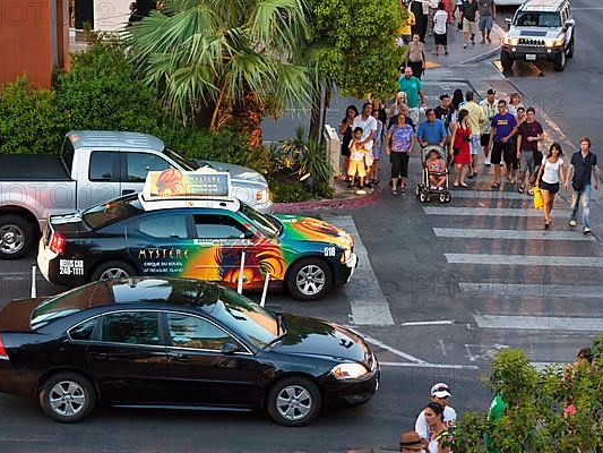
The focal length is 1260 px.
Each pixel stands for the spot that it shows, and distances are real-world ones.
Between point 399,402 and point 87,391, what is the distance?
3.43m

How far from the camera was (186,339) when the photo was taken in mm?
12652

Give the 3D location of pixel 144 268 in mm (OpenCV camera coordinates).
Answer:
(-2033, 549, 16289)

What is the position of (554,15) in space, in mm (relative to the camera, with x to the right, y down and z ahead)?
(6936, -5775, 34528)

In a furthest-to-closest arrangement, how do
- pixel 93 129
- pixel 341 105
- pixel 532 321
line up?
pixel 341 105, pixel 93 129, pixel 532 321

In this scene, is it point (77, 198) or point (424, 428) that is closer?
point (424, 428)

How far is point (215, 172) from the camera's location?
16.7m

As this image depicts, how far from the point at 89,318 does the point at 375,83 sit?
10449mm

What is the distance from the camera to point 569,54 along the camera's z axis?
35.7 meters

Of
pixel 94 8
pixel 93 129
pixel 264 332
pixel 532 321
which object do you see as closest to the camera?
pixel 264 332

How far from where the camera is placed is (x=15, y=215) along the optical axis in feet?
59.3

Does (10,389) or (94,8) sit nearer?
(10,389)

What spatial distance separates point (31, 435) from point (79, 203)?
252 inches

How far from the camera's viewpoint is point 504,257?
19.5 meters

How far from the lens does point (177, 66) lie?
2124 cm

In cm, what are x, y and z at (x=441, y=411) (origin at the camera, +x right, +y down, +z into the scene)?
(123, 163, 1109)

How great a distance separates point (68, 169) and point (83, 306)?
615cm

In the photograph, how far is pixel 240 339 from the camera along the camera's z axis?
12701mm

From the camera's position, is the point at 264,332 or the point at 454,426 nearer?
the point at 454,426

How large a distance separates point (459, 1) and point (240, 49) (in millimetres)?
19952

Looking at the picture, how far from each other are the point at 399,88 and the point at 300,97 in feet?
11.8

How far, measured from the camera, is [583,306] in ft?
57.3

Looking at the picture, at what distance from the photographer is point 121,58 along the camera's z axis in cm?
2188
